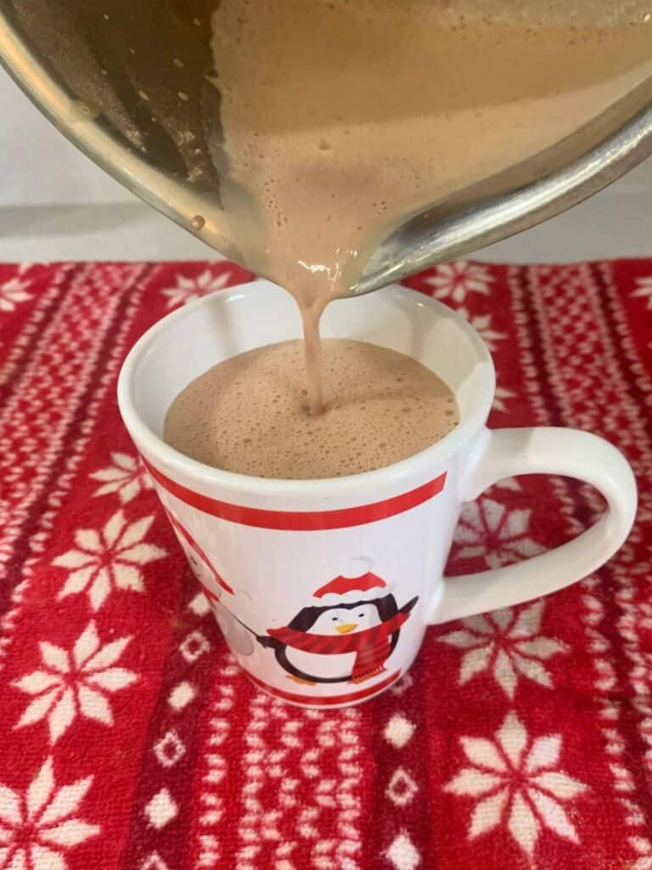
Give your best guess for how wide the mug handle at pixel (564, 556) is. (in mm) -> 42
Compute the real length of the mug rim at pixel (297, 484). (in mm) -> 85
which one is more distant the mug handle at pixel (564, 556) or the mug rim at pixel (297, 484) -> mug handle
